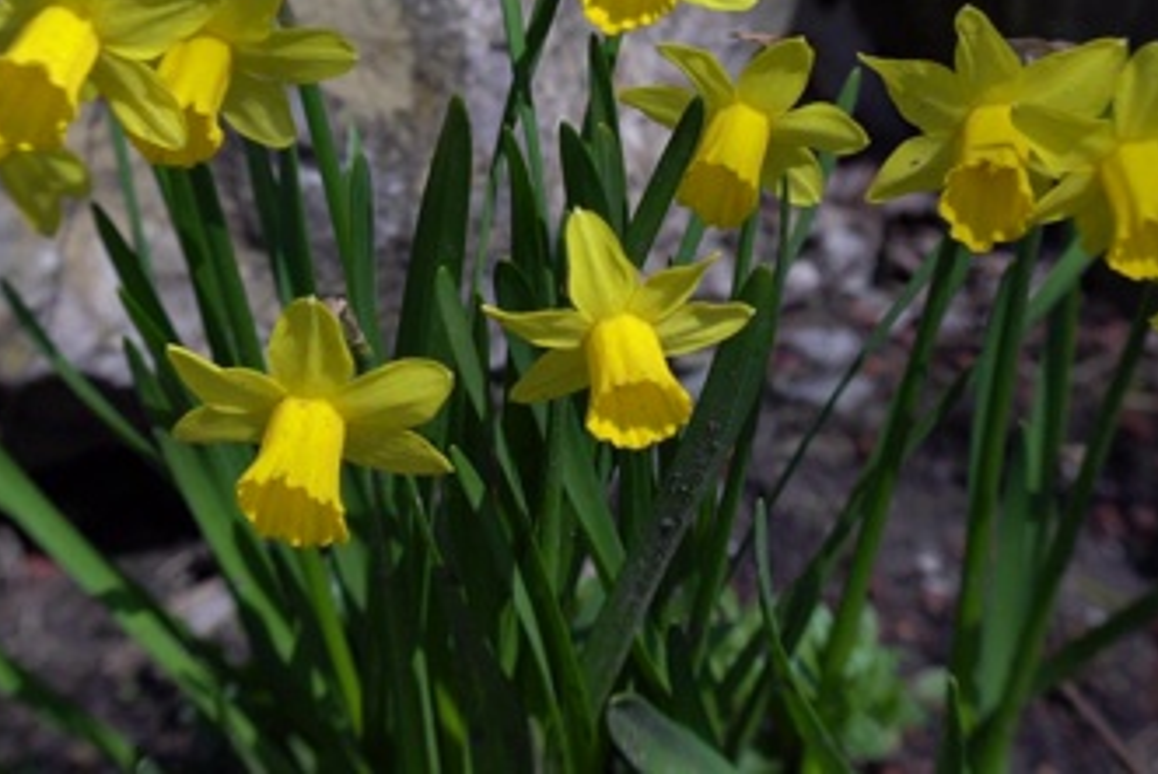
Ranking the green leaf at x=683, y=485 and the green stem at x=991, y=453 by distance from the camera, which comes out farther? green stem
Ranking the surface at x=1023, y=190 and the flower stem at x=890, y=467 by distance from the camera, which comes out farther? flower stem at x=890, y=467
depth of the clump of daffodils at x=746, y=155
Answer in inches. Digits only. 18.2
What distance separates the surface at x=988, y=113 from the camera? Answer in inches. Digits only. 18.1
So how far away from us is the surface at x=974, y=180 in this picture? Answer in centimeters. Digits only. 45.8
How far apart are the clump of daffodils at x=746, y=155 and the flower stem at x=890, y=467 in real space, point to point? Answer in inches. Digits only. 4.0
